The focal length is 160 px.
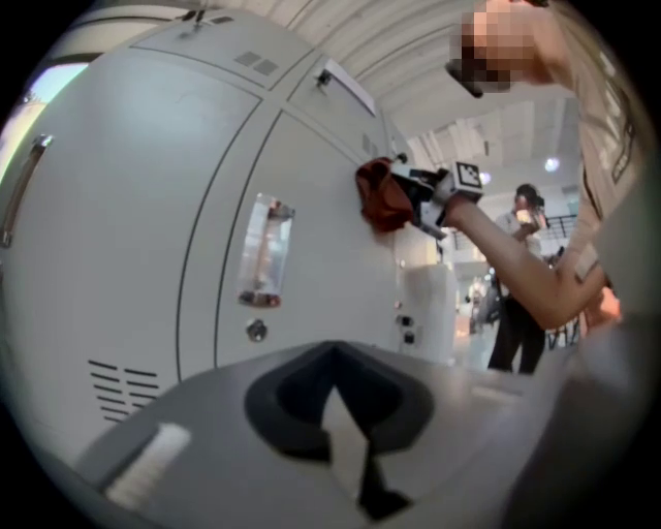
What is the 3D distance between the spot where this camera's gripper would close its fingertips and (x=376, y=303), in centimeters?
17.1

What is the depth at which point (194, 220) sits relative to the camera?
0.331ft

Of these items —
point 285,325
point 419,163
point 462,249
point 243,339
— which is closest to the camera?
point 243,339

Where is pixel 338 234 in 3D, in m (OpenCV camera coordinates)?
(0.009, -0.043, 0.212)

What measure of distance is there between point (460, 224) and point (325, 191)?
252 mm

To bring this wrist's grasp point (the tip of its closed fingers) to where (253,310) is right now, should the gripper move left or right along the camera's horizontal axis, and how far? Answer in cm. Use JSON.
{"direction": "left", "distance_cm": 7.9}

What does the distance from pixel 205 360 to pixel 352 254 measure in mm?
213

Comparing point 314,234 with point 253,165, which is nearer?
point 253,165

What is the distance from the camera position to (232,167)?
122 mm

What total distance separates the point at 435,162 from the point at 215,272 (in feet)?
20.256

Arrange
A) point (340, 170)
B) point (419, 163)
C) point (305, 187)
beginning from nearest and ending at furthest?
point (305, 187) < point (340, 170) < point (419, 163)

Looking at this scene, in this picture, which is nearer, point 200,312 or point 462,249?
point 200,312

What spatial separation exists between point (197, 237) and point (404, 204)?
287mm

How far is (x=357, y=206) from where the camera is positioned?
250 millimetres

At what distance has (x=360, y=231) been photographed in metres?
0.248

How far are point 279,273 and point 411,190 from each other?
299 mm

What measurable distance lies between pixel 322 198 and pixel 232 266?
13.8 centimetres

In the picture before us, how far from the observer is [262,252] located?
0.462 ft

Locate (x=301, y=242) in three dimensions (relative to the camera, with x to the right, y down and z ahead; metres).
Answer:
(-0.034, -0.026, 0.171)

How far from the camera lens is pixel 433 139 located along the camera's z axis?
3.232m

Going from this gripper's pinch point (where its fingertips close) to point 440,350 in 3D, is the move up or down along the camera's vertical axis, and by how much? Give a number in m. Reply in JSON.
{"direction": "down", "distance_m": 0.313}

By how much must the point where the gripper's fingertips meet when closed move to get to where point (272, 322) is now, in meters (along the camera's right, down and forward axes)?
(-0.066, 0.003, 0.031)

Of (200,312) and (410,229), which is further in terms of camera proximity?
(410,229)

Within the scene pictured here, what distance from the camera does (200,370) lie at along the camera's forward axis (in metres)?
0.092

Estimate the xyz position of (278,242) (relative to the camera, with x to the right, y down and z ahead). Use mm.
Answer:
(-54, -23, 152)

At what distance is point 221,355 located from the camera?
106 mm

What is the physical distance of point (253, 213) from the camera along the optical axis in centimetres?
13.6
